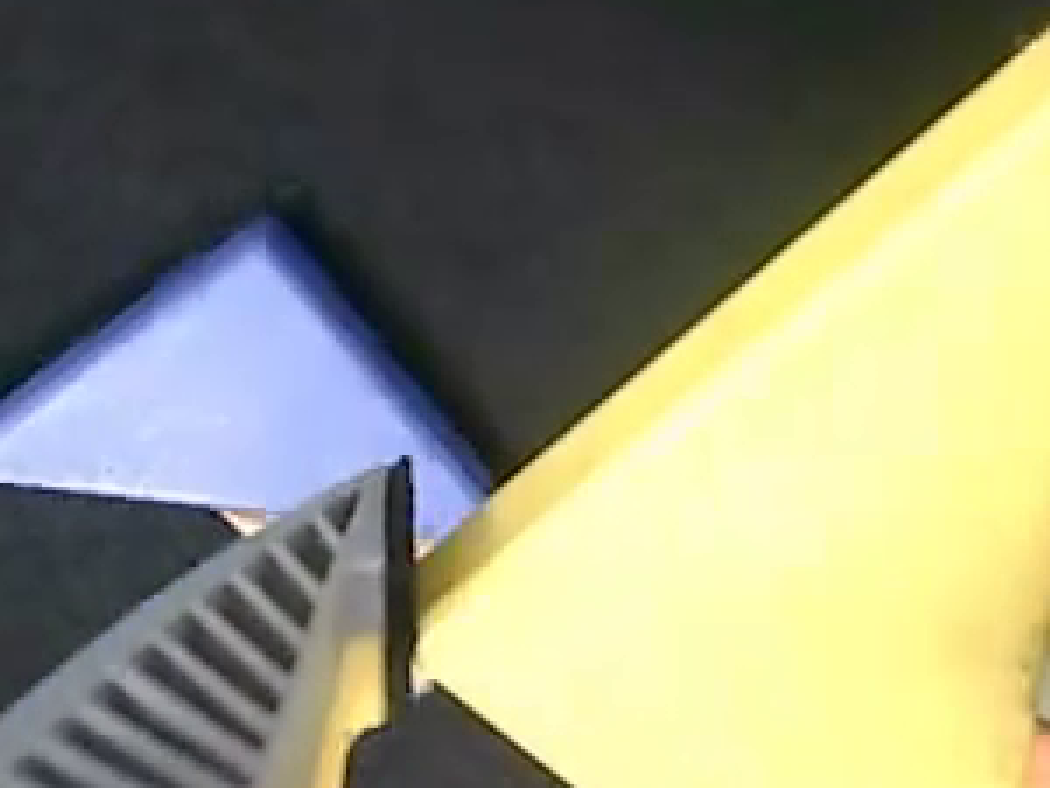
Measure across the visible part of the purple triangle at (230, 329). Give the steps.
Physical size ≈ 3.2 cm
Edges: (209, 508), (242, 230)
Apparent size = √((242 − 209)² + (508 − 230)²) = 280 px
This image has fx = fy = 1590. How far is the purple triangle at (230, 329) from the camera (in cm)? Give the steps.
Distance from the camera = focal length × physical size ÷ apparent size = 1590 × 3.2 ÷ 280 = 18.2 cm
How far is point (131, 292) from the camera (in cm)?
17.3
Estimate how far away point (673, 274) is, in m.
0.173
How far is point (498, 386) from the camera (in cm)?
17.9
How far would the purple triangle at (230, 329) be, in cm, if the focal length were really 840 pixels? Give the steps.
Distance from the camera = focal length × physical size ÷ apparent size = 840 × 3.2 ÷ 280 = 9.6 cm
